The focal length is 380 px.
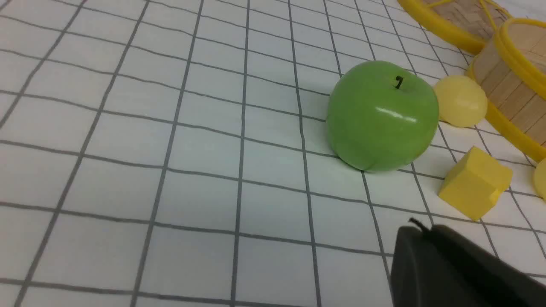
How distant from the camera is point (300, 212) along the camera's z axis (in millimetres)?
250

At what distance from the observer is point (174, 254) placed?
0.673 feet

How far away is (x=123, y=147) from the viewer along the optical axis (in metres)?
0.243

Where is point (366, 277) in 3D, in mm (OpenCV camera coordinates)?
(55, 72, 233)

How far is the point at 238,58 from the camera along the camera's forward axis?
1.152ft

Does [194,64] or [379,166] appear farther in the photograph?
[194,64]

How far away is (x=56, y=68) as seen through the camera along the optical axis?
10.78 inches

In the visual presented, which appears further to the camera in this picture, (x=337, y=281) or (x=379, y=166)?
(x=379, y=166)

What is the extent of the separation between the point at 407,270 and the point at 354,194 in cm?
17.6

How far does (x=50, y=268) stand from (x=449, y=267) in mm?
174

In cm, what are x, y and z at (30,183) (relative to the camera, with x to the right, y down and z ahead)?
(-13.1, 1.3, 20.8)

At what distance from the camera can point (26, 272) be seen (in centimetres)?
17.8

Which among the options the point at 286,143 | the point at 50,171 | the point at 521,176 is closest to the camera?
the point at 50,171

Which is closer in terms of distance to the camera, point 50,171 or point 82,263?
point 82,263

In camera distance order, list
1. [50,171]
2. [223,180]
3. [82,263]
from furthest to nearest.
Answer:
[223,180] → [50,171] → [82,263]

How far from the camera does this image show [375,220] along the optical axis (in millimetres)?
266

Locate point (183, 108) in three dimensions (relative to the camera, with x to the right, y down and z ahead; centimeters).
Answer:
(-6.7, -3.7, 28.4)

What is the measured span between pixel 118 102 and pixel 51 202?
89 millimetres

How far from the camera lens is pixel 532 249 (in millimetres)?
293

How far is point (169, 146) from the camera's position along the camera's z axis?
0.255m

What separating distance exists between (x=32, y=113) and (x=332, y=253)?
0.672ft

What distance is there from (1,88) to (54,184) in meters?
0.087

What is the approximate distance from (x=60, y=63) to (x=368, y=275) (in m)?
0.256
